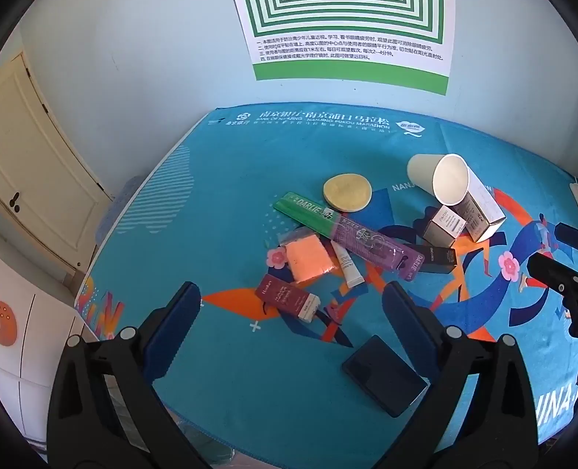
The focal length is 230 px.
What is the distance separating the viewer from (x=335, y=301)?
254mm

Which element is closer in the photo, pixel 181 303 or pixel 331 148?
pixel 181 303

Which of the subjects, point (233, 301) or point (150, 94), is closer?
point (233, 301)

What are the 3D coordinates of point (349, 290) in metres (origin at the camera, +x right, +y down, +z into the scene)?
(0.072, 0.067, 0.258)

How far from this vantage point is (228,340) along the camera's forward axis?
0.816 ft

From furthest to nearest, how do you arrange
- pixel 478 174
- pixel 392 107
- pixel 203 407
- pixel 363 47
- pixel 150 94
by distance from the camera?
pixel 150 94
pixel 392 107
pixel 363 47
pixel 478 174
pixel 203 407

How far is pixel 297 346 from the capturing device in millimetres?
233

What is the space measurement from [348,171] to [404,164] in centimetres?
10.7

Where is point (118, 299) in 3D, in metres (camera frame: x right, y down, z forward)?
(-0.298, 0.117, 0.304)

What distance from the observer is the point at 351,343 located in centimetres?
22.4

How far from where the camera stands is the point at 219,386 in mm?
217

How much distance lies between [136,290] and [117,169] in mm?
1416

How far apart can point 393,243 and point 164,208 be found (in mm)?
404

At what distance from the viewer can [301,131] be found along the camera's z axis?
45.1 centimetres

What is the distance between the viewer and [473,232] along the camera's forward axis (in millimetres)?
249

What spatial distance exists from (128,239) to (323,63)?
1.897 feet

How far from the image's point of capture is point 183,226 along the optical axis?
0.362 m

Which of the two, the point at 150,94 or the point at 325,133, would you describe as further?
the point at 150,94

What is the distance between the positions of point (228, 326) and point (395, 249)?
0.224 m

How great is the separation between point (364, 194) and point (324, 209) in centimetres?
6.5

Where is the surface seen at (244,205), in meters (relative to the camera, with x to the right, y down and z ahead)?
(-0.072, -0.047, 0.361)

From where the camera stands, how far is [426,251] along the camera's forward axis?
23.9 centimetres

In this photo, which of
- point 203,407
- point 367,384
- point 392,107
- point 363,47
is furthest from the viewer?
point 392,107
